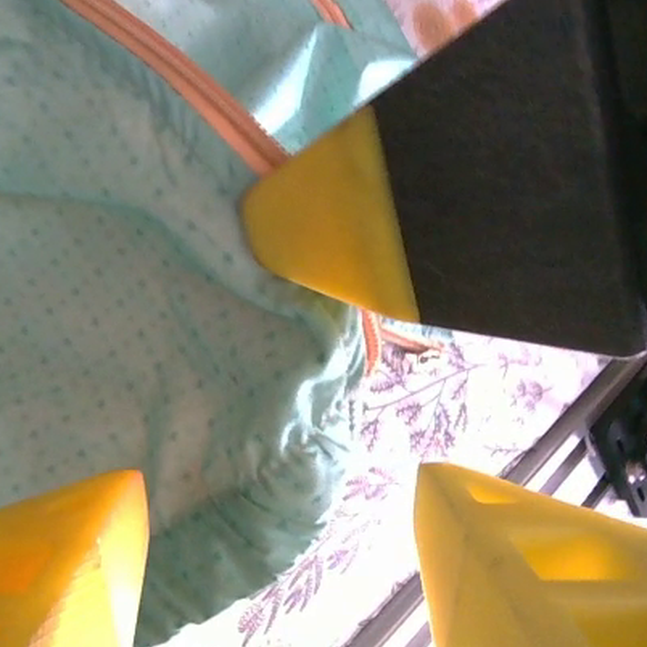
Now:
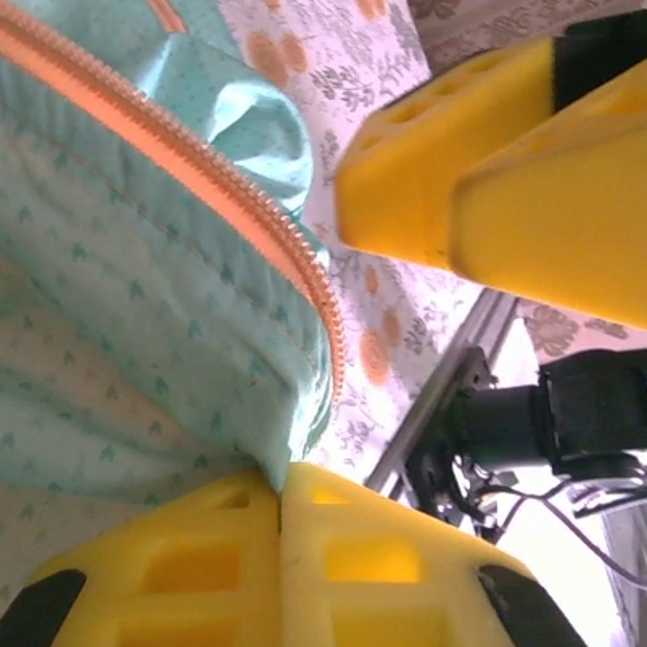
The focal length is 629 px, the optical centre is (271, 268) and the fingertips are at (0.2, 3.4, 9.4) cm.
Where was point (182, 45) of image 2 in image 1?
[328, 34]
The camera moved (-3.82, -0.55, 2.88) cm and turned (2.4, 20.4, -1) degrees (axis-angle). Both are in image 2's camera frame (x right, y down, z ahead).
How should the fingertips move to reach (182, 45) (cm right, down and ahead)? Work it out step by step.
Same point in image 1: (328, 34)
Lens distortion: small
Corrected for the turn = (328, 34) rotated by (-2.4, -20.4, 1) degrees = (105, 56)
Parallax in x = 105 - 182 = -77 px
Pixels from centre = 105 - 271 = -166 px
Depth = (focal length × move right - pixels from centre × move ahead) / parallax = (629 × (-3.82) - (-166) × 2.88) / (-77) = (-2402.78 - (-478.08)) / (-77) = -1924.7 / (-77) = 25.0 cm
Right of the camera = (x - centre x) × depth / focal length = (182 - 271) × 25.0 / 629 = -3.5 cm
Down from the camera = (y - centre y) × depth / focal length = (45 - 268) × 25.0 / 629 = -8.9 cm
Offset = (right, down, depth) - fingertips = (-3.5, -8.9, 25.0) - (0.2, 3.4, 9.4) = (-3.7, -12.3, 15.6) cm
Between the fingers? no
